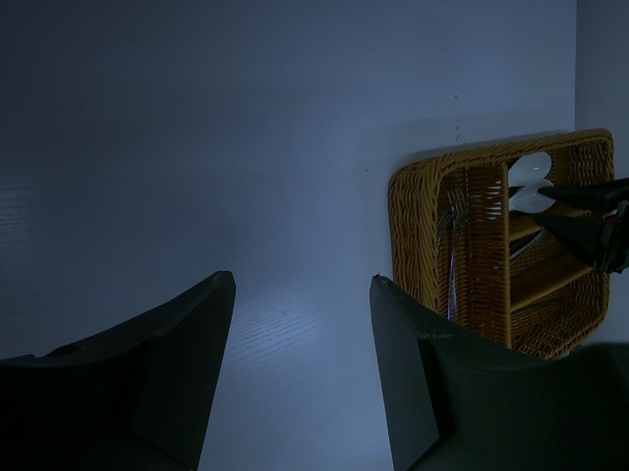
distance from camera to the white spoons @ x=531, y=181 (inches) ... 19.4
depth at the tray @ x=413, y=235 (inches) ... 14.3
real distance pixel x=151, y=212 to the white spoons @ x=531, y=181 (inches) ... 18.0
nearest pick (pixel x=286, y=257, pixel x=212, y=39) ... pixel x=212, y=39
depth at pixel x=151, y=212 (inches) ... 10.6
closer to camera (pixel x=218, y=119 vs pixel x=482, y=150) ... pixel x=218, y=119
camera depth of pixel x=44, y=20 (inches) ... 8.8
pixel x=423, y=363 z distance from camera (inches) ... 3.0
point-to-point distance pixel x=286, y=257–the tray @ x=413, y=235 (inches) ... 4.8
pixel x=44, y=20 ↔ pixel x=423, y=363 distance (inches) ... 11.0
